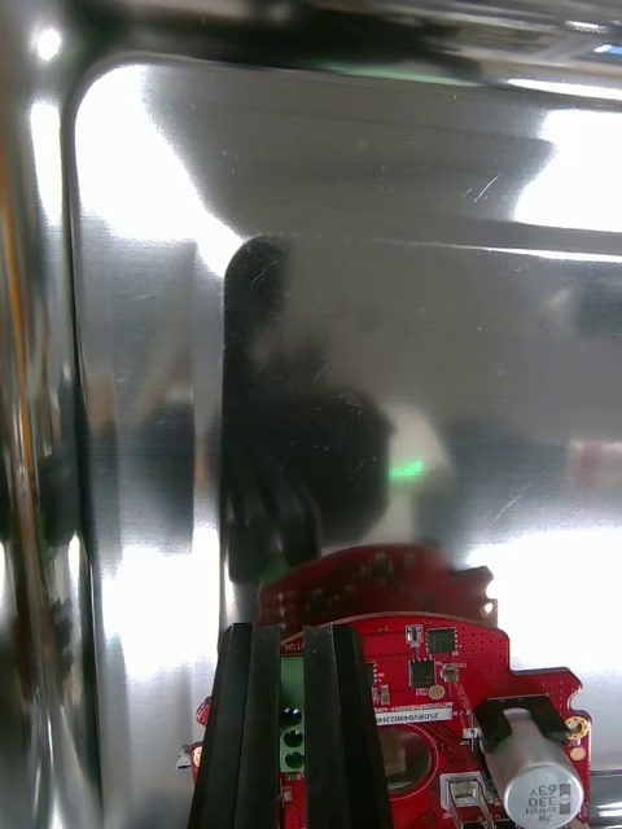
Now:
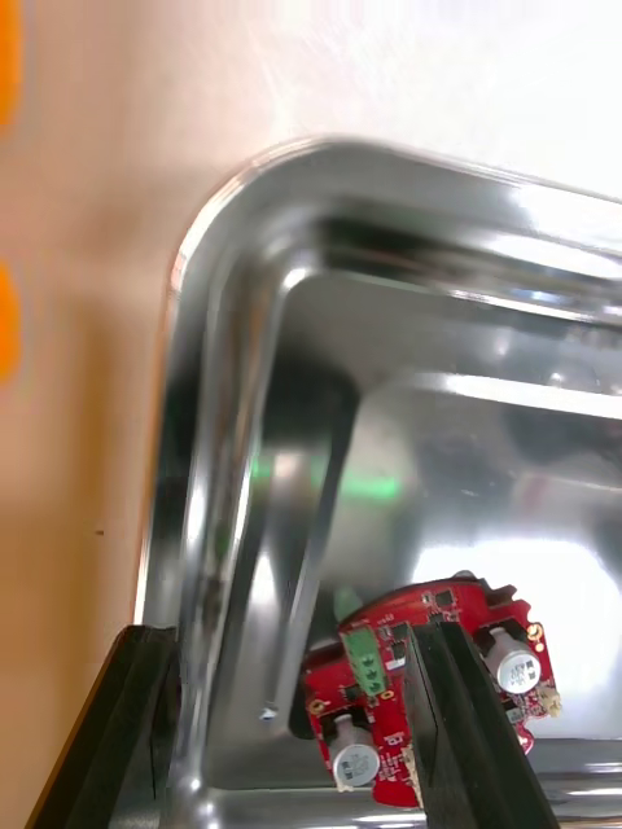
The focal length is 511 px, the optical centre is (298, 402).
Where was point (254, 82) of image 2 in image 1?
out of view
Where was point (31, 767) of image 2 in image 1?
out of view
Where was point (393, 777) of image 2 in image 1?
out of view
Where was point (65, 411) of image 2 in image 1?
out of view
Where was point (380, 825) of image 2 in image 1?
out of view
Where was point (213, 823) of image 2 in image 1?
out of view
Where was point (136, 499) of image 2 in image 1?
out of view
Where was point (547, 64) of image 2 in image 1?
out of view
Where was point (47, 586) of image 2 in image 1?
out of view
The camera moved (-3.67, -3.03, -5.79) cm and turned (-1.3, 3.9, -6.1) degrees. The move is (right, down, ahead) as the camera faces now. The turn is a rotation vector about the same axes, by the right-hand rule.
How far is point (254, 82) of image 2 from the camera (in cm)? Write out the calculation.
In image 1: out of view, so can't triangulate
Estimated depth: about 12.8 cm
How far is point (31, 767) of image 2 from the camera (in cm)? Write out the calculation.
In image 1: out of view, so can't triangulate
Estimated depth: about 18.5 cm
